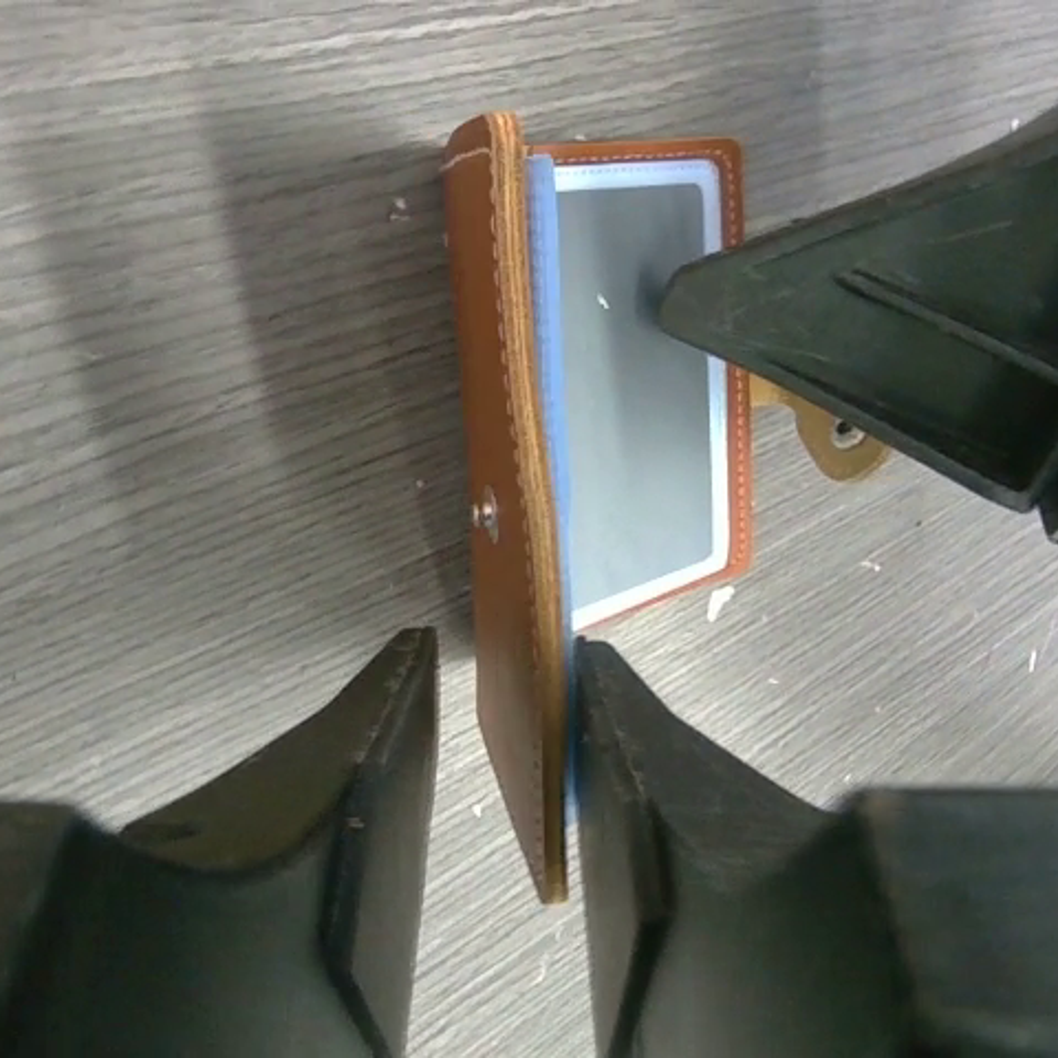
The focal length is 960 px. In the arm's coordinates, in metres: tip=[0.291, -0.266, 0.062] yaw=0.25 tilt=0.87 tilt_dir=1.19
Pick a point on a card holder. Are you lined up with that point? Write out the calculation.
Card holder: at (602, 408)
Where the gripper would land if lowered straight down: (495, 648)
Error right in the picture: about 0.055 m
Error up in the picture: about 0.032 m
Picture right, in the arm's axes = (cos(yaw), sin(yaw)) = (cos(0.25), sin(0.25)) = (0.969, 0.247)
Picture up, in the arm's axes = (-sin(yaw), cos(yaw)) = (-0.247, 0.969)
Move = error right * picture right + error up * picture up = 0.055 * (0.969, 0.247) + 0.032 * (-0.247, 0.969) = (0.045, 0.045) m
Goal = tip + move = (0.291, -0.266) + (0.045, 0.045) = (0.336, -0.221) m
Distance to move = sqrt(0.045^2 + 0.045^2) = 0.064 m
Lined up (within 0.02 m)? 0.064 >= 0.02, so no
